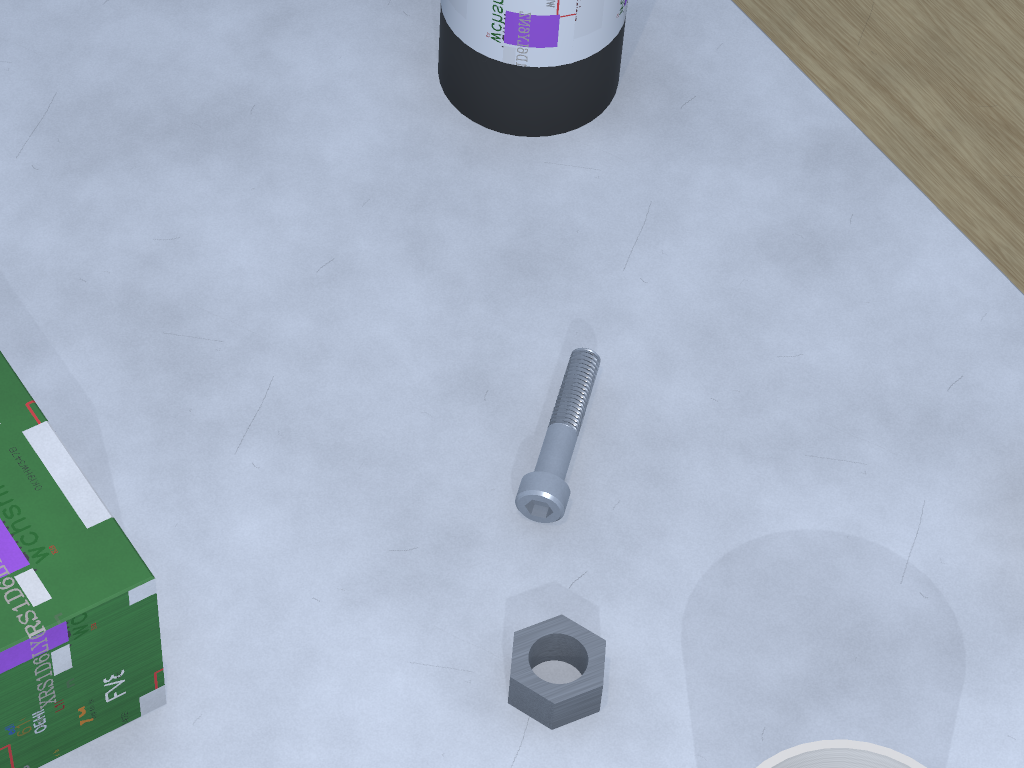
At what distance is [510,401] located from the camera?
3.413 feet

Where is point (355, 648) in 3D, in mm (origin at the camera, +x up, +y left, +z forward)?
(-93, 55, 967)

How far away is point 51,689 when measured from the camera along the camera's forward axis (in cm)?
90.0

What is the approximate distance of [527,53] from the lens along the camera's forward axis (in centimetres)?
109.2

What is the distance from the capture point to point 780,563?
0.999 m

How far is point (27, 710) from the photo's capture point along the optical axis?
0.901m

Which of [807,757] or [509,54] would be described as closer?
[807,757]

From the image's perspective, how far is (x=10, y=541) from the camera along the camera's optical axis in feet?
2.936

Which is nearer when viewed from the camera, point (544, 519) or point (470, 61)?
point (544, 519)

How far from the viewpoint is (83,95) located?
113.1cm

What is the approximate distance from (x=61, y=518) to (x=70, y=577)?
0.94 inches

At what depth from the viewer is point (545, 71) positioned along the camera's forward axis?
1100mm

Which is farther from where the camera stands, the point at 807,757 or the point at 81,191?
the point at 81,191

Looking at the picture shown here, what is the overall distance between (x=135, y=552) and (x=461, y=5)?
0.991 ft

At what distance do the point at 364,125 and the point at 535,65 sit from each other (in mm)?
79

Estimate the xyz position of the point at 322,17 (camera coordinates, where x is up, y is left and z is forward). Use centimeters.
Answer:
(15.5, 8.0, 116.7)

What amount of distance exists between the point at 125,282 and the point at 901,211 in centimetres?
31.2

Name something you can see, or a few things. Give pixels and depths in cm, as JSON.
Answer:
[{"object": "bolt", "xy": [559, 442], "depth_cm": 101.0}]
